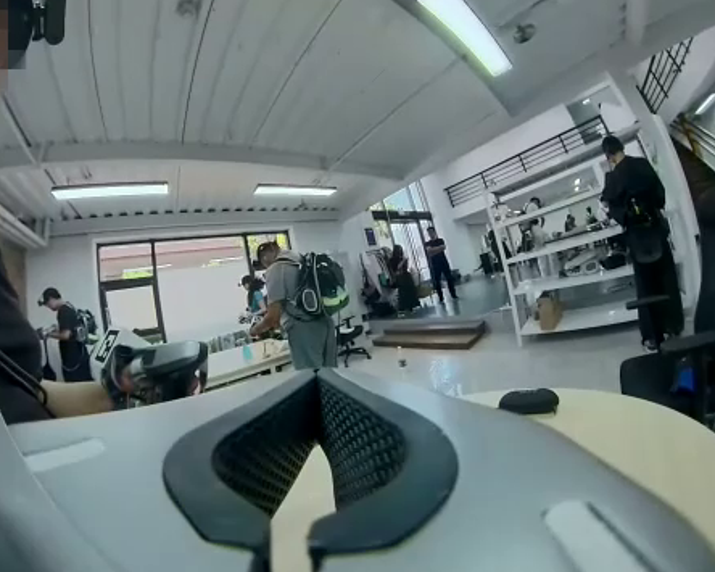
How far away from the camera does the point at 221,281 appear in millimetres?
3953

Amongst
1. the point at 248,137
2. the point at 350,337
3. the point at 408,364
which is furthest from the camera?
the point at 350,337

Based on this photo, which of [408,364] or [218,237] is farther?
[218,237]

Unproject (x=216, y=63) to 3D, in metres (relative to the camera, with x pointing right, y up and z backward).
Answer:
(-0.942, 1.550, -1.091)

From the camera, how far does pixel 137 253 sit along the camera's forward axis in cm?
300.0

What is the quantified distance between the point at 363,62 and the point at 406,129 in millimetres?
1353

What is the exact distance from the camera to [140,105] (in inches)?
43.86

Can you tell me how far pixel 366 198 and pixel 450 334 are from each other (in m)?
2.865

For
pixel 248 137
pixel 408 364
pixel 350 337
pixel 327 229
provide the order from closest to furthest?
1. pixel 248 137
2. pixel 408 364
3. pixel 350 337
4. pixel 327 229

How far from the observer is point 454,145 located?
3180mm

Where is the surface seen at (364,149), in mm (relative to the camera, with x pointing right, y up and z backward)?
(143, 1842, -2990)

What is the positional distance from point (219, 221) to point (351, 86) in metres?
3.168

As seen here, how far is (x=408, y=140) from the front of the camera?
9.872ft

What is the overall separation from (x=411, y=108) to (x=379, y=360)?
10.948ft

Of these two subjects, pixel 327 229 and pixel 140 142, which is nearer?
pixel 140 142

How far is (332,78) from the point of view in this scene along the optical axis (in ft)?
5.272

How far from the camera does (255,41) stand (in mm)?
1034

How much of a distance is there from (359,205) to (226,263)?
2.873 metres

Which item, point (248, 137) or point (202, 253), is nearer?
point (248, 137)

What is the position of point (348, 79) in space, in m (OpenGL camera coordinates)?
(-0.016, 1.781, -1.677)

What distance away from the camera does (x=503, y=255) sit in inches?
106.33

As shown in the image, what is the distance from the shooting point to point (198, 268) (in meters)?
3.696

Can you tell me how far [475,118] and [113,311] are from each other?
6120 millimetres
